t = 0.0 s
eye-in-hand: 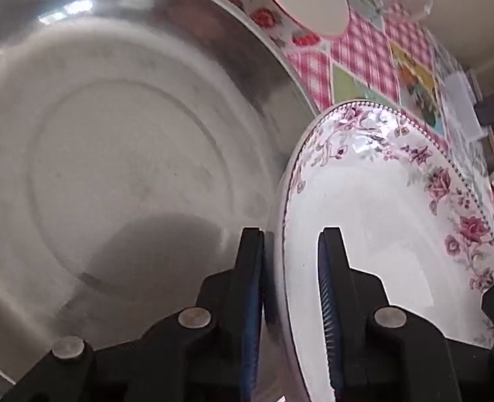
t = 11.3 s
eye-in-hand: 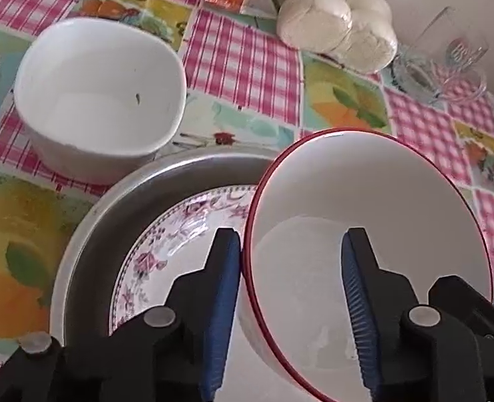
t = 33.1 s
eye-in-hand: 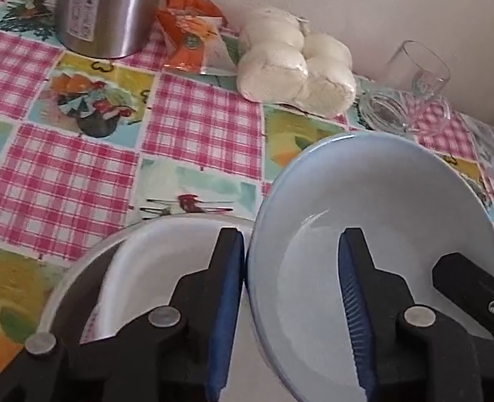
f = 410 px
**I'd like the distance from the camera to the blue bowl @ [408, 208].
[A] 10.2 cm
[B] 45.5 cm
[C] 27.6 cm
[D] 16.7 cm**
[D] 16.7 cm

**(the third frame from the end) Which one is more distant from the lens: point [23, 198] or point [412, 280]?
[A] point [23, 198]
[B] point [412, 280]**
[B] point [412, 280]

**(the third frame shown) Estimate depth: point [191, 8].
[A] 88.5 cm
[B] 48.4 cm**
[B] 48.4 cm

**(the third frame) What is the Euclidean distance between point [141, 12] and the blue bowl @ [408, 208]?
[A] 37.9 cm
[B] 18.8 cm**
[A] 37.9 cm

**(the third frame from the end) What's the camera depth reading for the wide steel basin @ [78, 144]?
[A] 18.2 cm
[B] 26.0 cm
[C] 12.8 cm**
[A] 18.2 cm

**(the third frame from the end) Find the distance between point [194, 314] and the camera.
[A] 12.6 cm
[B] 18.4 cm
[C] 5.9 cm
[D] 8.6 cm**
[D] 8.6 cm

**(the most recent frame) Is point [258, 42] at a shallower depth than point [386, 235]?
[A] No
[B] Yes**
[A] No

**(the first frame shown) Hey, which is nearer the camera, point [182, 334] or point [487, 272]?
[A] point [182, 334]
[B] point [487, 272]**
[A] point [182, 334]

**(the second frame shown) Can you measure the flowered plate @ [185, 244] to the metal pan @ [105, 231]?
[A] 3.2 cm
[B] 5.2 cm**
[B] 5.2 cm

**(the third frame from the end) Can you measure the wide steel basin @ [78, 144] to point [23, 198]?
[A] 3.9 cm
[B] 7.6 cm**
[A] 3.9 cm

